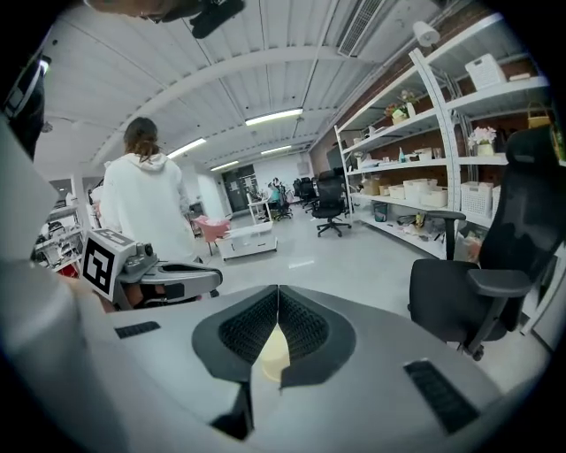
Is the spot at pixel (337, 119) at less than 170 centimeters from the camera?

No.

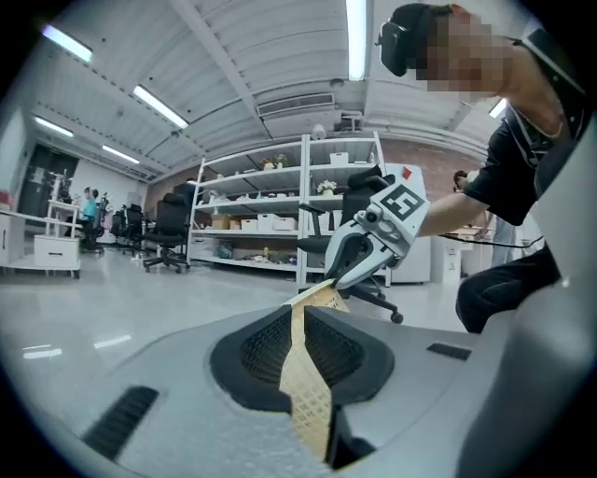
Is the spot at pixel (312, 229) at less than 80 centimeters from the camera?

No.

